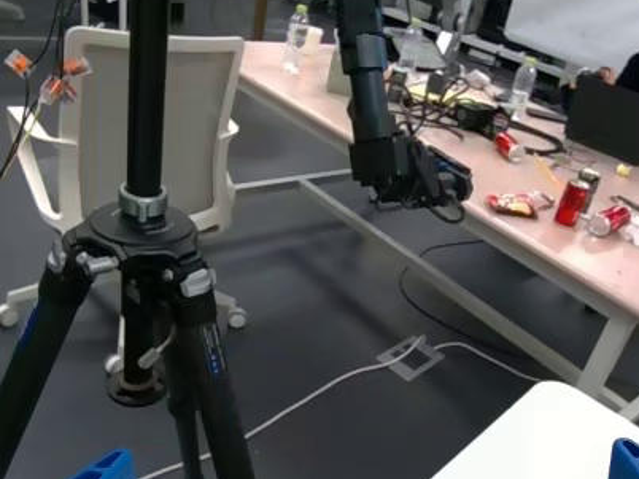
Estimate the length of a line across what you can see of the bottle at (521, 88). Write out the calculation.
Actual size ≈ 20.9 cm
Opposite edges: (513, 115), (532, 57)
Size in the image = √((532 - 513)² + (115 - 57)²) = 61 px
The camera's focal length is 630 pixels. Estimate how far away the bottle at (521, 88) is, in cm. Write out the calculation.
Distance = focal length × actual size / size in the image = 630 × 20.9 / 61 = 215.9 cm
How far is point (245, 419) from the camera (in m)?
1.762
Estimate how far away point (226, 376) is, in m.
0.647
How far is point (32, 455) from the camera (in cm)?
152.2
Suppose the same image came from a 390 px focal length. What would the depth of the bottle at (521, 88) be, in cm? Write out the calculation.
Distance = focal length × actual size / size in the image = 390 × 20.9 / 61 = 133.6 cm
